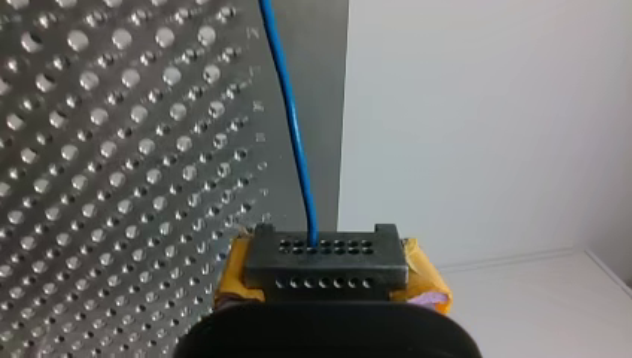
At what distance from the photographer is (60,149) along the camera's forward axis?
0.797ft

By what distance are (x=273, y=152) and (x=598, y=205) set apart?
1358mm

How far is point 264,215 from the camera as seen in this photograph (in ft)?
0.966

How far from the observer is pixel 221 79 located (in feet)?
0.780

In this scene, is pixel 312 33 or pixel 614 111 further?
pixel 614 111

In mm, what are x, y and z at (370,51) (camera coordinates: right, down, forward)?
(110, -295, 947)

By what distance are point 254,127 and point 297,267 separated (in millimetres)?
156

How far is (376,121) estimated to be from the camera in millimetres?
1038

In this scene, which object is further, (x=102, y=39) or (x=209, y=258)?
(x=209, y=258)

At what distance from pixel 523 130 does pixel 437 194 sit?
0.264 m

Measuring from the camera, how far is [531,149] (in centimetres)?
116.7

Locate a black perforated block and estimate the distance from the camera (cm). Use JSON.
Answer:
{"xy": [325, 264], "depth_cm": 11.6}

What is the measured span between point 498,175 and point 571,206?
29.4 cm

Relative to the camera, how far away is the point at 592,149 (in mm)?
1202

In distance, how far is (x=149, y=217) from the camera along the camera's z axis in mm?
281

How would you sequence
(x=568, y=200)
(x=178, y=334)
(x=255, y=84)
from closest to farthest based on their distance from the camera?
1. (x=255, y=84)
2. (x=178, y=334)
3. (x=568, y=200)

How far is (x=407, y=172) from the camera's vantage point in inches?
44.69

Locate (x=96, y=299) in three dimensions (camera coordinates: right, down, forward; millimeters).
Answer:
(-151, 73, 307)
